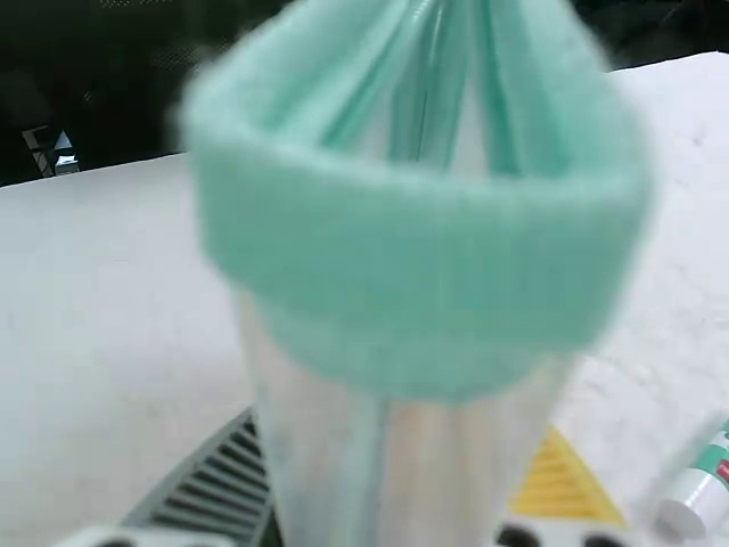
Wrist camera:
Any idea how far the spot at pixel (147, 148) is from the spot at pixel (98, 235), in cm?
~25.6 centimeters
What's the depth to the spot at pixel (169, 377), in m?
Roughly 0.277 meters.
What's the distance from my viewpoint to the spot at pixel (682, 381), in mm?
271 millimeters or so.
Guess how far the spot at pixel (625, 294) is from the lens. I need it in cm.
It's 31.8 centimeters away.
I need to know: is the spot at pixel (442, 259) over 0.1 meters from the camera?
yes
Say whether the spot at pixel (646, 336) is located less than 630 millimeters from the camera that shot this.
yes
